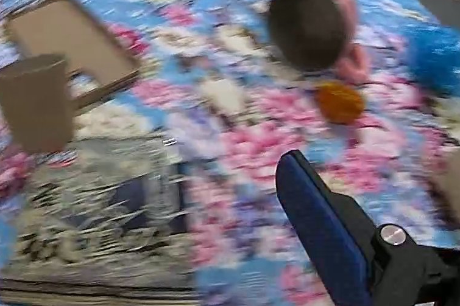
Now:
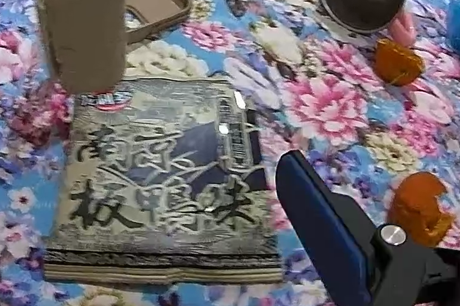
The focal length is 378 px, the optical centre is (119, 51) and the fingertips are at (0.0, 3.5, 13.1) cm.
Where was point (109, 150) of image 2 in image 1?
[55, 200]
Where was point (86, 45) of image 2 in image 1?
[33, 115]
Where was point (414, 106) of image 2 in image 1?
[359, 143]
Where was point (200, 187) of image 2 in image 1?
[128, 231]
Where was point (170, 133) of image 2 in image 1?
[107, 185]
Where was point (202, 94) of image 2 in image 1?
[138, 150]
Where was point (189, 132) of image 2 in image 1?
[124, 184]
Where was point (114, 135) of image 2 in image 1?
[60, 188]
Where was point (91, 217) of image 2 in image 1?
[36, 254]
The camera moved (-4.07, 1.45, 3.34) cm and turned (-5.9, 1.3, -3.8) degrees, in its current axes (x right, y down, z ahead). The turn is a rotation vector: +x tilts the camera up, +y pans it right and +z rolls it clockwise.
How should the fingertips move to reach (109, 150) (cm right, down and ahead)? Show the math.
Match in image 1: (55, 200)
Lens distortion: too large to triangulate
Estimated depth ≈ 17.0 cm
Right of the camera ≈ -0.5 cm
Down from the camera ≈ 4.6 cm
From the fingertips = (right, down, depth) - fingertips = (-0.5, 4.6, 17.0) - (0.0, 3.5, 13.1) = (-0.5, 1.1, 3.9) cm
Between the fingers? no
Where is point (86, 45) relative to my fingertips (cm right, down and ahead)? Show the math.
Match in image 1: (33, 115)
Lens distortion: small
Corrected for the turn = (33, 115) rotated by (5.9, -1.3, 3.8) degrees = (22, 70)
Shift in x = 22 - 86 = -64 px
Pixels from centre = 22 - 119 = -97 px
Depth = (focal length * move right - pixels from centre * move ahead) / shift = (378 * (-4.07) - (-97) * 3.34) / (-64) = (-1538.46 - (-323.98)) / (-64) = -1214.48 / (-64) = 19.0 cm
Right of the camera = (x - centre x) * depth / focal length = (86 - 119) * 19.0 / 378 = -1.7 cm
Down from the camera = (y - centre y) * depth / focal length = (45 - 51) * 19.0 / 378 = -0.3 cm
From the fingertips = (right, down, depth) - fingertips = (-1.7, -0.3, 19.0) - (0.0, 3.5, 13.1) = (-1.7, -3.8, 5.9) cm
Between the fingers? no
